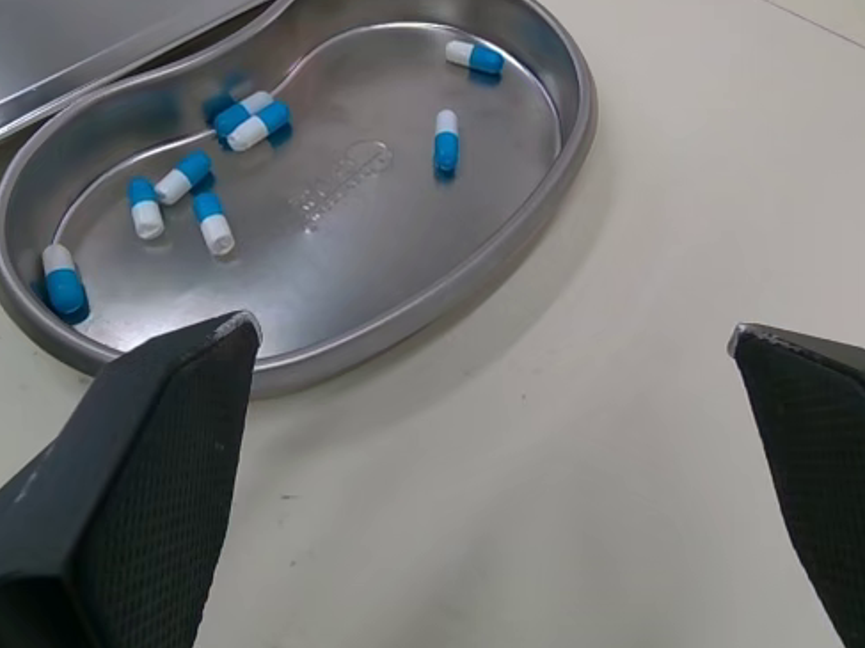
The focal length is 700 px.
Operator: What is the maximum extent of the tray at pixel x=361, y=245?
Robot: 0.171 metres
